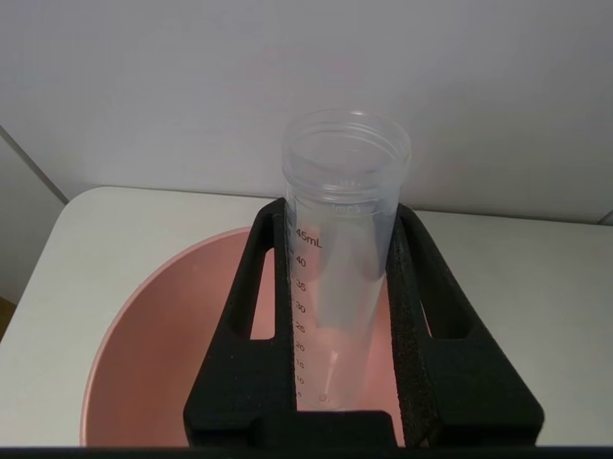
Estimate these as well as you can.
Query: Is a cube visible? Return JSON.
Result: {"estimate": false}
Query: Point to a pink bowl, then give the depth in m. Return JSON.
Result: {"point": [163, 344], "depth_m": 0.203}
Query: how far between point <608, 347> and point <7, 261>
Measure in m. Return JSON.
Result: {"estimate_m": 0.647}
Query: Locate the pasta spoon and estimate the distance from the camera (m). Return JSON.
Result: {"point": null, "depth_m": null}
